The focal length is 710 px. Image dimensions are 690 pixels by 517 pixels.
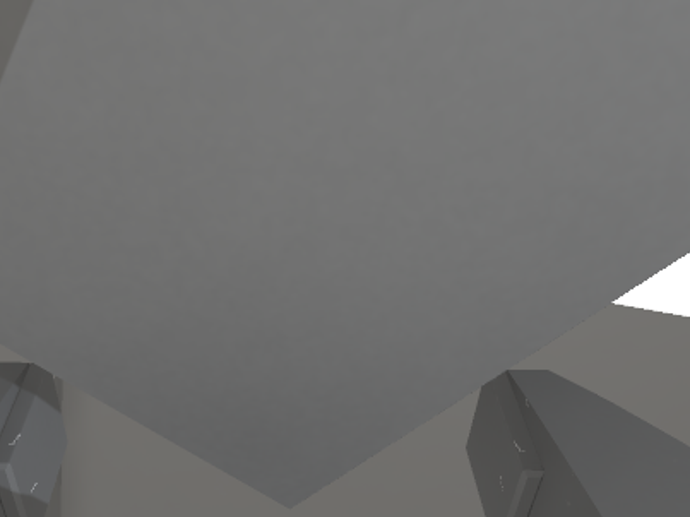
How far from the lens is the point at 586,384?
110.0 cm

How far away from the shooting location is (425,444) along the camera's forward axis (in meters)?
1.161

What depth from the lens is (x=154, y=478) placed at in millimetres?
1180

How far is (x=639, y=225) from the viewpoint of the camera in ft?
0.140

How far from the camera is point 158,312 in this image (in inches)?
1.74

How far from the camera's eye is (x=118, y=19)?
0.034 meters

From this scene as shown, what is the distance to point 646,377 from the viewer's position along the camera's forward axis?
1.098m

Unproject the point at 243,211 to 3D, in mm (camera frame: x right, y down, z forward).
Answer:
(-6, -3, 40)

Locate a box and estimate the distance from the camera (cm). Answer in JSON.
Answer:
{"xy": [223, 113], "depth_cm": 3.7}

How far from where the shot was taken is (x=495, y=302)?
0.149 feet

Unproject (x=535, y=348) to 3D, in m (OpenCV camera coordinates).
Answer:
(0.012, 0.006, 0.048)
